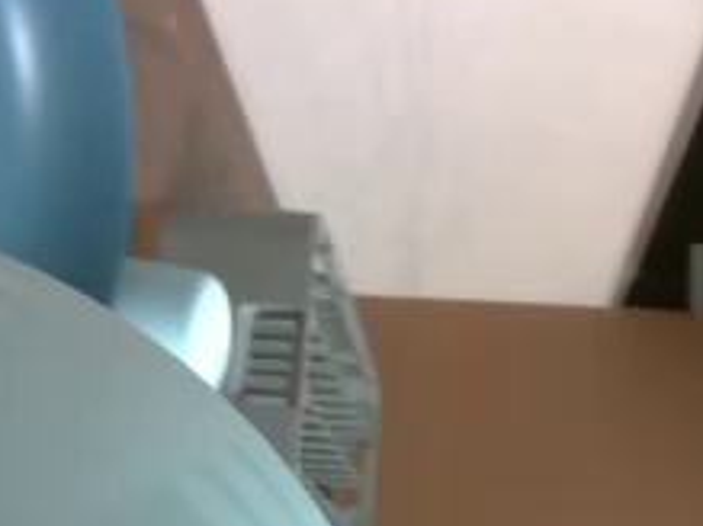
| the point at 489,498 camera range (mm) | 1142 |
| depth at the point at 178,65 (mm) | 695 |
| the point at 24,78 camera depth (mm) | 431 |
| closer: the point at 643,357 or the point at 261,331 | point at 261,331 |
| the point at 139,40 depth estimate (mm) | 623 |
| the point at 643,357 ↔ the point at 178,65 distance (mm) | 709 |
